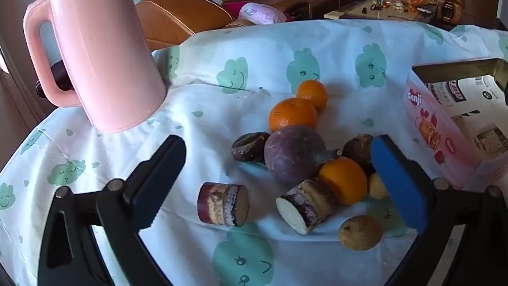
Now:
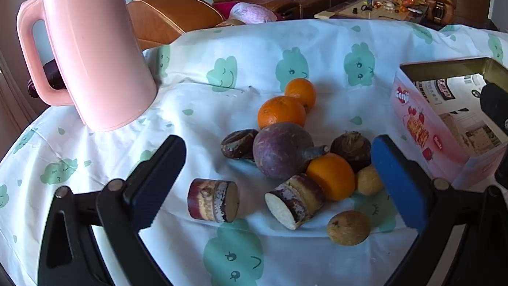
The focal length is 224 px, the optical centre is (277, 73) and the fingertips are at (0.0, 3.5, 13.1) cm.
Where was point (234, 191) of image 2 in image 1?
[245, 195]
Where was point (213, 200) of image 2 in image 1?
[223, 204]
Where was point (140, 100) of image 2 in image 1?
[149, 101]
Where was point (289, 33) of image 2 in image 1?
[300, 34]
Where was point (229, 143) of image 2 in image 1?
[240, 146]
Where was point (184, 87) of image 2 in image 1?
[194, 88]
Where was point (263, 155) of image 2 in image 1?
[275, 159]
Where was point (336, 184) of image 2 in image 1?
[348, 187]
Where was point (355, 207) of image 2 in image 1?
[367, 211]
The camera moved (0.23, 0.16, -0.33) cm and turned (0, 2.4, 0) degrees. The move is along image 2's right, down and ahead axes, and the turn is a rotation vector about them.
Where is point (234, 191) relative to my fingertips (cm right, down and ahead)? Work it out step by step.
Same point in image 1: (245, 195)
Lens distortion: too large to triangulate
Estimated depth ≈ 14.9 cm
Right of the camera ≈ -3.2 cm
Down from the camera ≈ 8.9 cm
From the fingertips = (right, down, depth) − fingertips = (-3.2, 8.9, 14.9) − (0.0, 3.5, 13.1) = (-3.2, 5.4, 1.8) cm
Between the fingers? no
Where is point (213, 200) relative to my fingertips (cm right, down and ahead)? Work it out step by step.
Same point in image 1: (223, 204)
Lens distortion: too large to triangulate
Estimated depth ≈ 13.0 cm
Right of the camera ≈ -4.4 cm
Down from the camera ≈ 8.7 cm
From the fingertips = (right, down, depth) − fingertips = (-4.4, 8.7, 13.0) − (0.0, 3.5, 13.1) = (-4.4, 5.2, -0.1) cm
Between the fingers? no
